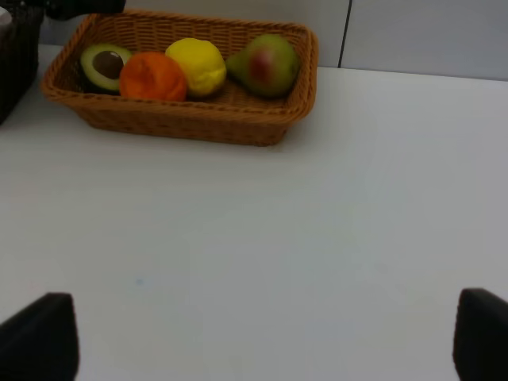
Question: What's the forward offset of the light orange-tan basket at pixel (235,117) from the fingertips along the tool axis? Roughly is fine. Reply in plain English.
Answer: To be level with the light orange-tan basket at pixel (235,117), the gripper must still advance 14 inches.

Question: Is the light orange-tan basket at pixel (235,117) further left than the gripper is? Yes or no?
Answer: yes

